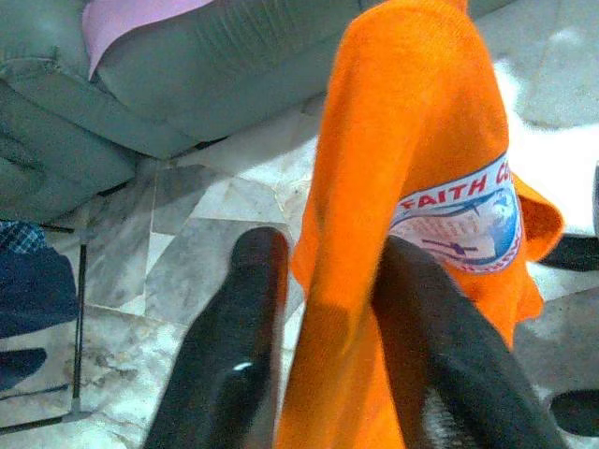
Q: Quick sanity check: the surface at [153, 267] more than 600 mm out from the camera?
A: Yes
Q: What's the distance to the surface at [118, 261] from the camera position (mm)?
A: 1125
Q: What distance separates the surface at [97, 398] from the camera (mm)?
A: 1002
